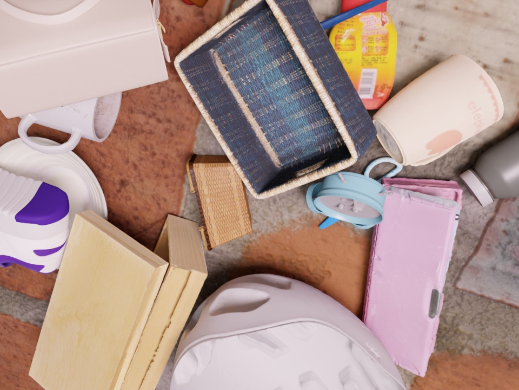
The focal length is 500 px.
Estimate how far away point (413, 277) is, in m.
0.544
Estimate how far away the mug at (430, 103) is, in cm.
52.9
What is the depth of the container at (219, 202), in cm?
61.2
